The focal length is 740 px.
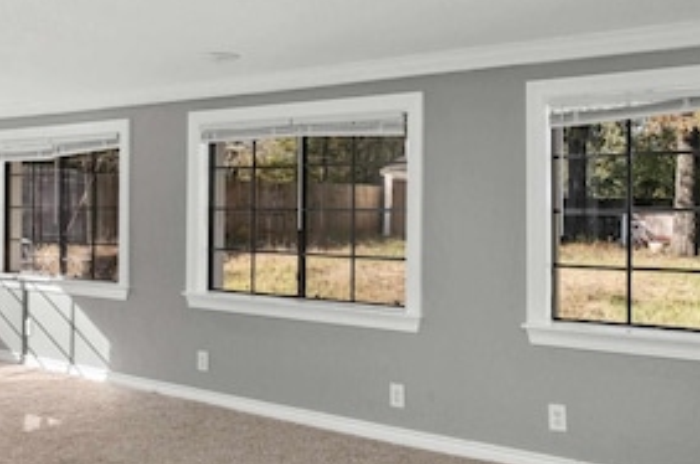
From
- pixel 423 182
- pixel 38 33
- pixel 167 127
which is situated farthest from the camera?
pixel 167 127

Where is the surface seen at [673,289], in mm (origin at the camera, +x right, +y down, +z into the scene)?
(1813, 317, 4260)

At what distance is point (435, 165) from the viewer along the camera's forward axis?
4266 millimetres

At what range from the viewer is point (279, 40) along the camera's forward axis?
3825mm

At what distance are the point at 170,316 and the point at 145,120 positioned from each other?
147 centimetres

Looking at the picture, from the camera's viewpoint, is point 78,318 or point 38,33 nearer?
point 38,33

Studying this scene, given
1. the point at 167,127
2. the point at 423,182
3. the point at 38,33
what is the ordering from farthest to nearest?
the point at 167,127 → the point at 423,182 → the point at 38,33

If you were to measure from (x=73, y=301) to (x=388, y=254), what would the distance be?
276 centimetres

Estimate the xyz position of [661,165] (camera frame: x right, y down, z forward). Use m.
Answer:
(1.56, -0.34, 3.79)

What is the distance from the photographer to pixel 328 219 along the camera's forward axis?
15.9 feet

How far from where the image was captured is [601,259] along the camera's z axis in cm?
392

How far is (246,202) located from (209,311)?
31.9 inches

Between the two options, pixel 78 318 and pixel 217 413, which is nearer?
pixel 217 413

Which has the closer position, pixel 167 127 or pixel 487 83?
pixel 487 83

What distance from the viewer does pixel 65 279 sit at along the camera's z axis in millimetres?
5936

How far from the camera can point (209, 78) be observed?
4.88 meters

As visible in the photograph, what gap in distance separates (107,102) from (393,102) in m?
2.44

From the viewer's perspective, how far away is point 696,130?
148 inches

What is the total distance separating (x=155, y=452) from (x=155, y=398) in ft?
3.82

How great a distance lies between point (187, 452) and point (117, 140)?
8.58 ft

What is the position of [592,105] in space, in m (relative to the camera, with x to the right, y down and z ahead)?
(1.23, -0.65, 3.84)

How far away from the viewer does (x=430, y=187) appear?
4.29 metres

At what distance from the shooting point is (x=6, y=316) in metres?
6.28
